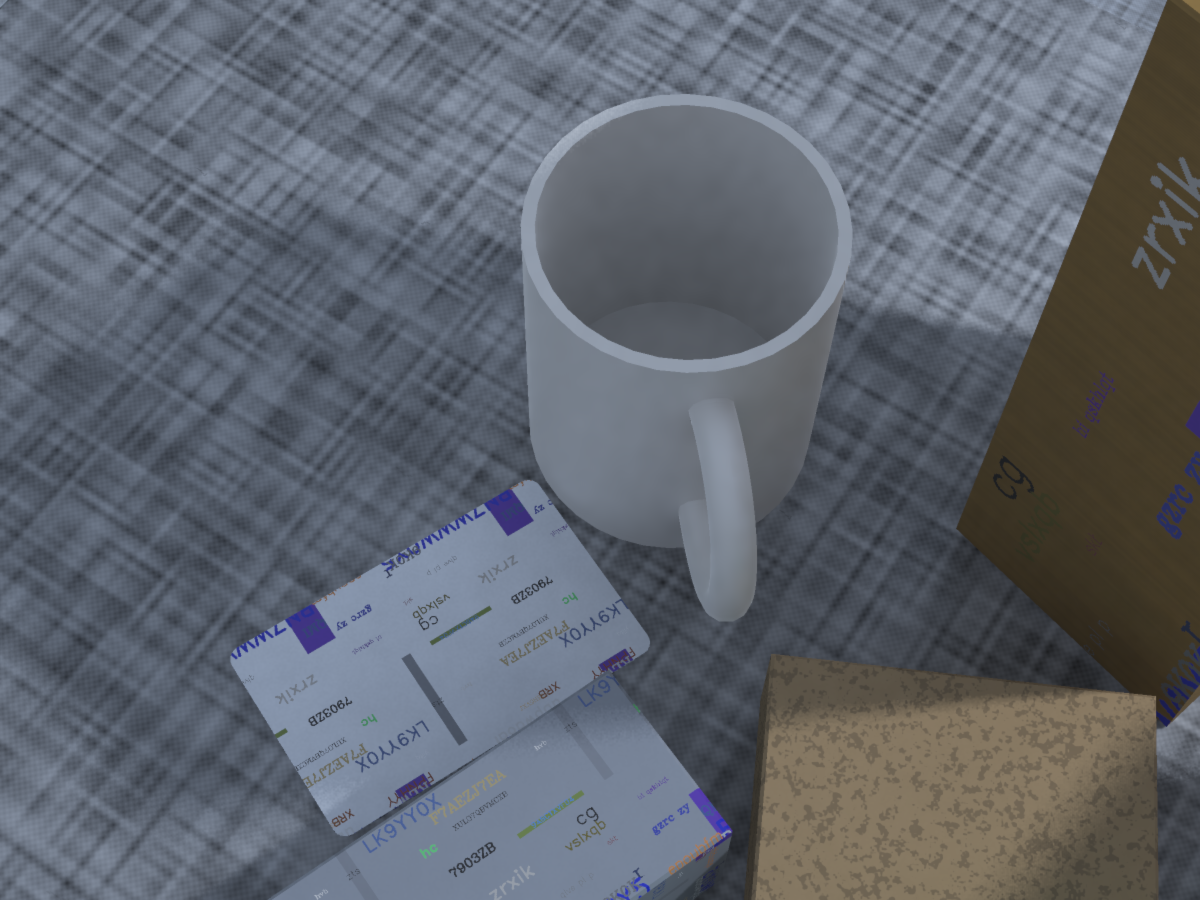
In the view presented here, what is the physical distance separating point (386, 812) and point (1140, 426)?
7.39 inches

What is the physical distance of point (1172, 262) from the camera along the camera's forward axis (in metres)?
0.355

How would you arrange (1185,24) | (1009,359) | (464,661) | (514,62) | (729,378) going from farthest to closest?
1. (514,62)
2. (1009,359)
3. (464,661)
4. (729,378)
5. (1185,24)

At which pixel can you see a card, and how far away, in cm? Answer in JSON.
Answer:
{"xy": [437, 655], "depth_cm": 47.3}

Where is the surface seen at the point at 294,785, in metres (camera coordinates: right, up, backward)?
(-0.070, -0.077, -0.459)

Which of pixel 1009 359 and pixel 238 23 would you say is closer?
pixel 1009 359

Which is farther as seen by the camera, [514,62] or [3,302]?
[514,62]

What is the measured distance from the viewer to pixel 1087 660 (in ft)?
1.557

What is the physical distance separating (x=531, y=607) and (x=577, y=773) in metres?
0.067

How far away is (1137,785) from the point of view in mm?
428

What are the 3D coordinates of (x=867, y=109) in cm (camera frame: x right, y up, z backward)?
(7.3, 9.3, -54.8)

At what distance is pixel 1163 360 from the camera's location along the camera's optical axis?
376 millimetres

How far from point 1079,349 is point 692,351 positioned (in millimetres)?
132

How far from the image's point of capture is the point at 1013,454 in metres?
0.443

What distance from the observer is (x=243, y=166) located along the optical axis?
537mm

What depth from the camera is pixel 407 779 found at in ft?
1.505

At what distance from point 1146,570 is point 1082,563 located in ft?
0.073

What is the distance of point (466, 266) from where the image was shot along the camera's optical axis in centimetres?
52.3
